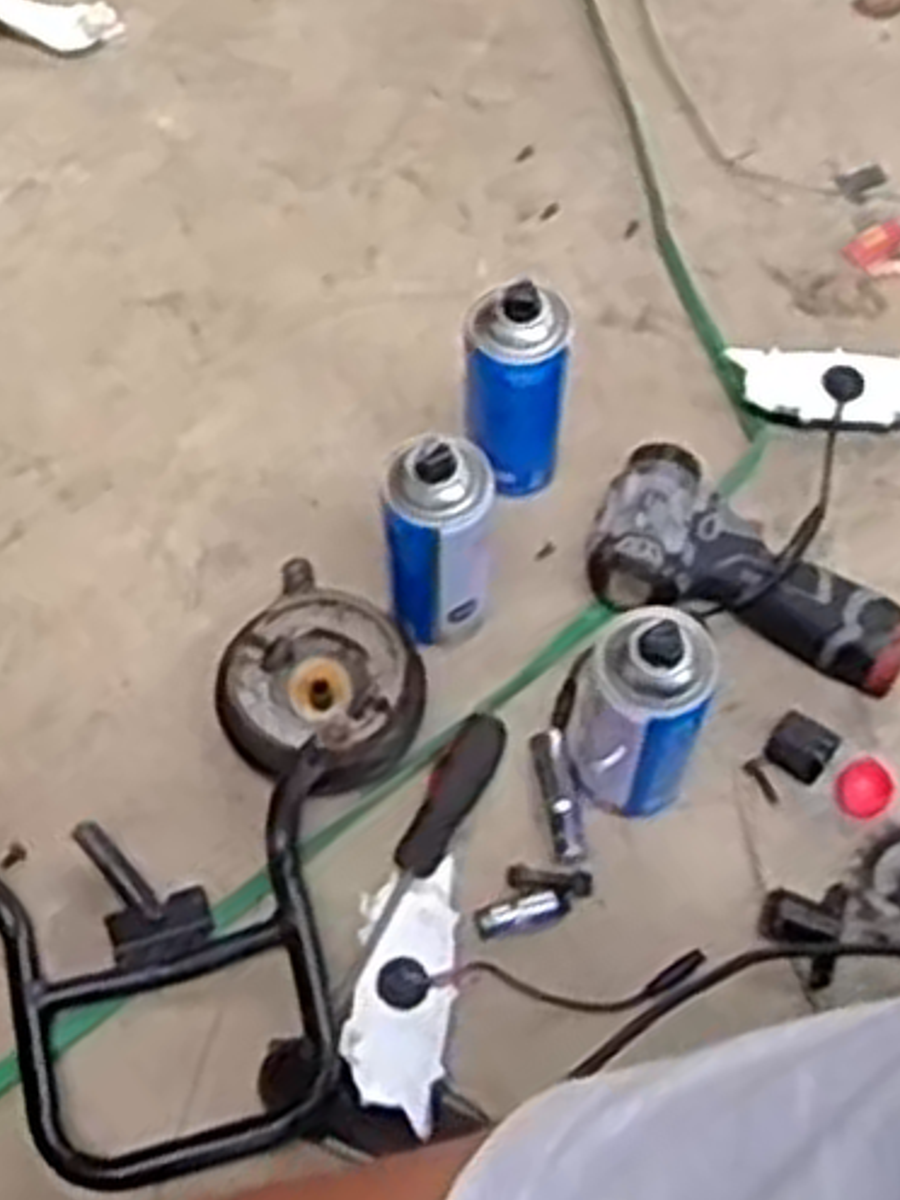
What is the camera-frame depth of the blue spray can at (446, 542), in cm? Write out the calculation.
Edge pixels: (438, 435), (438, 646)
Actual size across the line of sight ~ 12.7 cm
Size in pixels = 646 - 435 = 211 px
Focal length ~ 1580 px
Depth = focal length * actual size / size in pixels = 1580 * 12.7 / 211 = 95.1 cm
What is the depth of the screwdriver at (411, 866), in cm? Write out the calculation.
Edge pixels: (505, 725), (338, 1014)
Actual size across the line of sight ~ 19.6 cm
Size in pixels = sqrt((505 - 338)**2 + (1014 - 725)**2) = 334 px
Depth = focal length * actual size / size in pixels = 1580 * 19.6 / 334 = 92.7 cm
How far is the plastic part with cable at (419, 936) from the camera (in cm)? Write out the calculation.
Edge pixels: (453, 855), (416, 1136)
Actual size across the line of sight ~ 15.9 cm
Size in pixels = sqrt((453 - 416)**2 + (1136 - 855)**2) = 283 px
Depth = focal length * actual size / size in pixels = 1580 * 15.9 / 283 = 88.8 cm
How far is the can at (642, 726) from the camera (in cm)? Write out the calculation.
Edge pixels: (675, 608), (598, 809)
Actual size across the line of sight ~ 12.1 cm
Size in pixels = sqrt((675 - 598)**2 + (809 - 608)**2) = 215 px
Depth = focal length * actual size / size in pixels = 1580 * 12.1 / 215 = 88.9 cm
